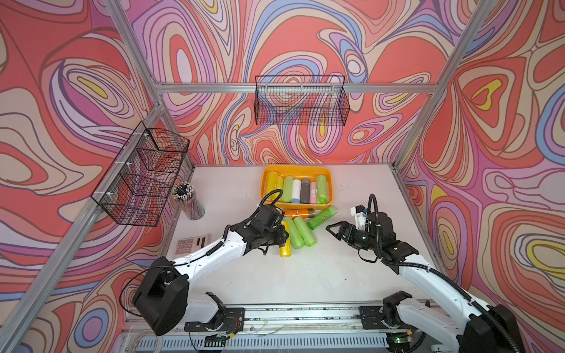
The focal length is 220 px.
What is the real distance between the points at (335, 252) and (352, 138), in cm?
59.8
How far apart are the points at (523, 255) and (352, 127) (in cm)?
76.4
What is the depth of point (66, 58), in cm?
55.2
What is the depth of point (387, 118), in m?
1.050
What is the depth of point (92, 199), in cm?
58.8
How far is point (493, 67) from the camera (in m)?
0.686
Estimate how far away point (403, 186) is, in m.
1.186
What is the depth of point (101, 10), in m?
0.666
